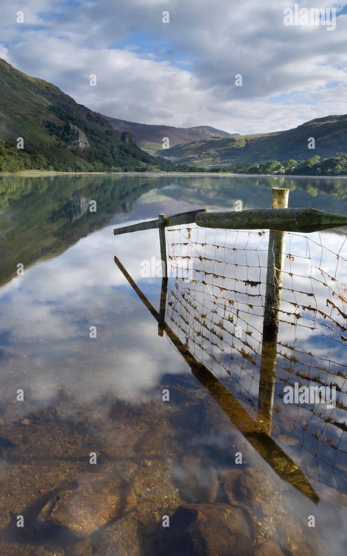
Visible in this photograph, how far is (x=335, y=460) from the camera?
13.6 ft

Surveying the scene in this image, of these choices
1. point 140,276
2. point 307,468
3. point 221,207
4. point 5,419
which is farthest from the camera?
point 221,207

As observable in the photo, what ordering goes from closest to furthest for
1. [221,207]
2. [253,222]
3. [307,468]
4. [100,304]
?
1. [307,468]
2. [253,222]
3. [100,304]
4. [221,207]

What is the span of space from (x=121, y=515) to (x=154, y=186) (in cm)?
5852

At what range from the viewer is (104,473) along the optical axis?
390 centimetres

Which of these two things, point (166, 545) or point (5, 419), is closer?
point (166, 545)

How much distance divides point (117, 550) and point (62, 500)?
807 millimetres

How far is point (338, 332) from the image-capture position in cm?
762

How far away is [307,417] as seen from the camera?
491 cm

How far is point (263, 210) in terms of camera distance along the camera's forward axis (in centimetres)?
654

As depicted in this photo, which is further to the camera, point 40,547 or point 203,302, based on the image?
point 203,302

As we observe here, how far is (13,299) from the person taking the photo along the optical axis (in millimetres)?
9487

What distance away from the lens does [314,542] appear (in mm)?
3221

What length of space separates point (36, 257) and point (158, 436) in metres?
11.7

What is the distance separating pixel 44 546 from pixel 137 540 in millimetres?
864

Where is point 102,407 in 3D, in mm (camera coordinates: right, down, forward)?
(-1060, 1944, 5062)

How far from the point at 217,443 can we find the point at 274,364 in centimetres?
238

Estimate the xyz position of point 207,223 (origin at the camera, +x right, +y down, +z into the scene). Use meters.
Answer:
(0.82, -1.33, 8.46)

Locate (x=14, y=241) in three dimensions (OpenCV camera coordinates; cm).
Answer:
(-793, -184, 1716)

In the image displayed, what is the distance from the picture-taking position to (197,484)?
3.80 meters

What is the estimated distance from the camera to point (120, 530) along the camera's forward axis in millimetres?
3293

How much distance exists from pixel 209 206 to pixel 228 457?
25897mm
